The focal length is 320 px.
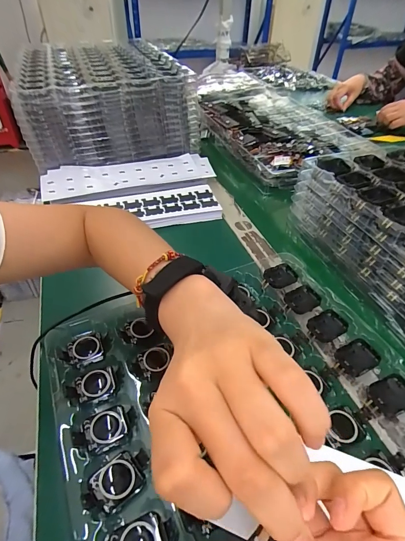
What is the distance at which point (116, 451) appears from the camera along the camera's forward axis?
10.94 inches

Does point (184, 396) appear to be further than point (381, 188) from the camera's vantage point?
No

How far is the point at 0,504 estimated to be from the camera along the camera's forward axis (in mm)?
325

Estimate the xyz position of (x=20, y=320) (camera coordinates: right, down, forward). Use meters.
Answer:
(-0.752, 0.208, 1.320)

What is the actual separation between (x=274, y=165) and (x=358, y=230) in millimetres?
309

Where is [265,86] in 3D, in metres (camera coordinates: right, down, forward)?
(0.231, -0.670, 1.169)

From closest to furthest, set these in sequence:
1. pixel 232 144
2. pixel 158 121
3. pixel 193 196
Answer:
1. pixel 193 196
2. pixel 158 121
3. pixel 232 144

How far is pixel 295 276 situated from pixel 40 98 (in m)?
0.534

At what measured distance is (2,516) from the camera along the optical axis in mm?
317

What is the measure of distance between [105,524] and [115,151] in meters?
0.606

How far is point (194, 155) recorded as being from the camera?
69.5 cm

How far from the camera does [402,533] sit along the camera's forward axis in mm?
150

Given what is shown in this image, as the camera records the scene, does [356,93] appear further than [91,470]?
Yes

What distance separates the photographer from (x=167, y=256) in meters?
0.254

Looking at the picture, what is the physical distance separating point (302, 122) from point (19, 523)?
3.180 feet

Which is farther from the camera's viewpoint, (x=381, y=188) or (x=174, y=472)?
(x=381, y=188)

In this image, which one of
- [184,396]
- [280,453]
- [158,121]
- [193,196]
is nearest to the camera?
[280,453]

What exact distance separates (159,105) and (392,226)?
48.6cm

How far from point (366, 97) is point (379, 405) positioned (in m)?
1.107

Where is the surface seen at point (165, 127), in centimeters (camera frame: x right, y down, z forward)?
(-7.6, -29.8, 66.7)

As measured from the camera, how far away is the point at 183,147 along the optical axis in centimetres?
69.6

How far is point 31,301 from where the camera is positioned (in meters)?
1.388

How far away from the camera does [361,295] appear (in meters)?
0.432
